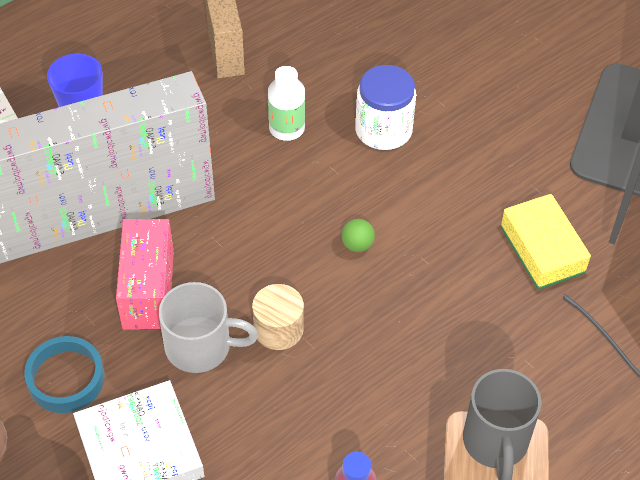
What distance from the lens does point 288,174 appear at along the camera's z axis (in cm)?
174.5

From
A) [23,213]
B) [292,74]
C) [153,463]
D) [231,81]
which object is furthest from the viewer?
[231,81]

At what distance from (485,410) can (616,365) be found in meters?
0.308

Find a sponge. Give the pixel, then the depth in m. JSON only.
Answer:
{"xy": [545, 241], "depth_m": 1.638}

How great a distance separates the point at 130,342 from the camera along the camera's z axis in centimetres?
159.2

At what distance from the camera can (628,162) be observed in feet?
5.746

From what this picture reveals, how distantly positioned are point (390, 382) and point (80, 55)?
0.608 m

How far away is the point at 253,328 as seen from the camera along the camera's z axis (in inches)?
60.52

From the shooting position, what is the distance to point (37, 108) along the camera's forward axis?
5.930 ft

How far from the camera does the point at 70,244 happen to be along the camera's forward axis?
5.496 feet

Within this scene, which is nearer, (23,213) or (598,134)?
(23,213)

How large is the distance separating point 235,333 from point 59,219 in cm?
26.6

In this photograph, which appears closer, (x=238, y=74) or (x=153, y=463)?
(x=153, y=463)

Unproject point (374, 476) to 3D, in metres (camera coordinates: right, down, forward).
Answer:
(0.058, 0.254, 1.390)

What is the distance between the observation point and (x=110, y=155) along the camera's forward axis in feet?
5.153

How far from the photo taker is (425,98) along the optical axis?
182.6cm

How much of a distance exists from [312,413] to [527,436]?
1.129ft

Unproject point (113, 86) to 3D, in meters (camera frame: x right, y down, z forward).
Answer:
(-0.292, -0.217, 1.833)
